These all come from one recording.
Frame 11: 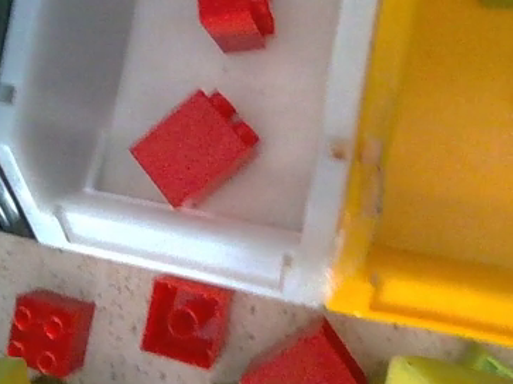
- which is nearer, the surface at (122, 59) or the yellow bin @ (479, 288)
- the yellow bin @ (479, 288)
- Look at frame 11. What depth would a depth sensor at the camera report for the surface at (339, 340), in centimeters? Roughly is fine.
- 23 cm
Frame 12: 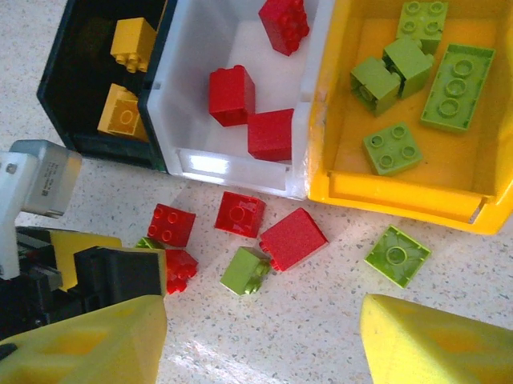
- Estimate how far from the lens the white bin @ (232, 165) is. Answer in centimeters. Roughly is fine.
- 24 cm
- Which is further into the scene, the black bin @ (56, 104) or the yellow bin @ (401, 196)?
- the black bin
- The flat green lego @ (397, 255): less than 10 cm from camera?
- no
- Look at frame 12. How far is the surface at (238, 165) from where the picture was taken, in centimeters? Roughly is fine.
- 24 cm
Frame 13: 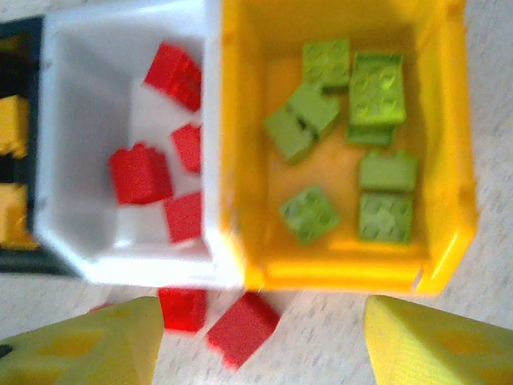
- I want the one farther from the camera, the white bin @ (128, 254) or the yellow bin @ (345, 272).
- the white bin
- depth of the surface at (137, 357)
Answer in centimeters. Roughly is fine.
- 8 cm
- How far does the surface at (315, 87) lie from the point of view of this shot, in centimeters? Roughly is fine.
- 21 cm
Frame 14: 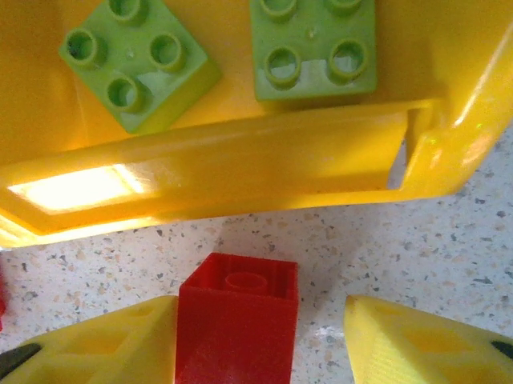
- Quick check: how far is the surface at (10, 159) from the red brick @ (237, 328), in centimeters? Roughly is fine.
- 7 cm
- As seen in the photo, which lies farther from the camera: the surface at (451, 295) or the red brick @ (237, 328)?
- the surface at (451, 295)
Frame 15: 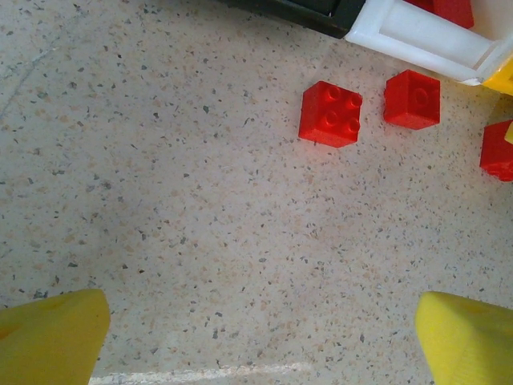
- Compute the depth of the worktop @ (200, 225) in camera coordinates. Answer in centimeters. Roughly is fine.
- 17 cm
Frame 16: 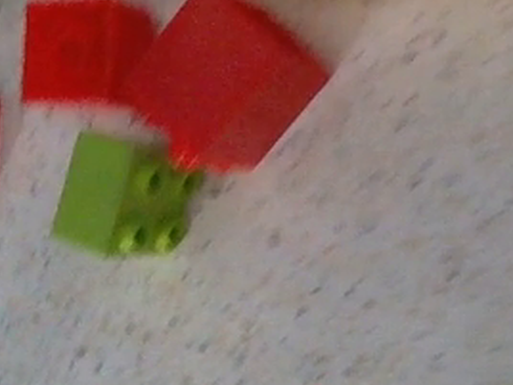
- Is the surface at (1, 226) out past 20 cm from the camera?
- yes
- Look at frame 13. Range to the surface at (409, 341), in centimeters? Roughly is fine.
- 7 cm
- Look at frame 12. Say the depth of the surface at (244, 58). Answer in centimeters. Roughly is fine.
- 30 cm
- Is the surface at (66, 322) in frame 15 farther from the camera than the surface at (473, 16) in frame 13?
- no
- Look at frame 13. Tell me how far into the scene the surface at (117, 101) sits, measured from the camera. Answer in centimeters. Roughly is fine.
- 25 cm
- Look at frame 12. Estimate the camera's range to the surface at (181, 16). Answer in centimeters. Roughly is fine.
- 24 cm
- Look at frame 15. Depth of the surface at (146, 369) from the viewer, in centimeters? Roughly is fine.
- 15 cm
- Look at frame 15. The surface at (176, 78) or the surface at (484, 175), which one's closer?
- the surface at (176, 78)
